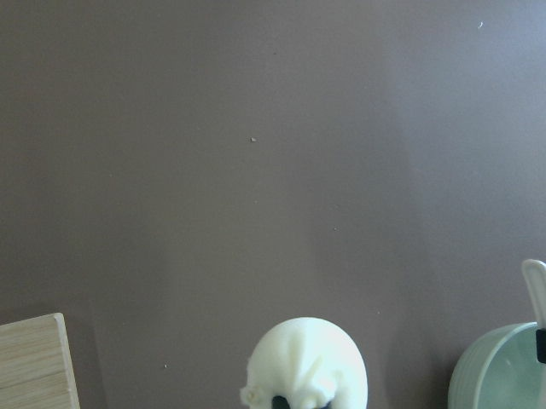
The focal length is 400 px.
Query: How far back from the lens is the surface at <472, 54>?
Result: The camera sees the surface at <472, 54> at a depth of 39.3 cm.
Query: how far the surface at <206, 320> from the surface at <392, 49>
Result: distance from the surface at <206, 320> to the surface at <392, 49> is roughly 28.6 cm
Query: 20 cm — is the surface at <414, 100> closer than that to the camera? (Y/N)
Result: N
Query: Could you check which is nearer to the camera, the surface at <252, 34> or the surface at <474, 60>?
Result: Between the surface at <252, 34> and the surface at <474, 60>, the one closer to the camera is the surface at <252, 34>.
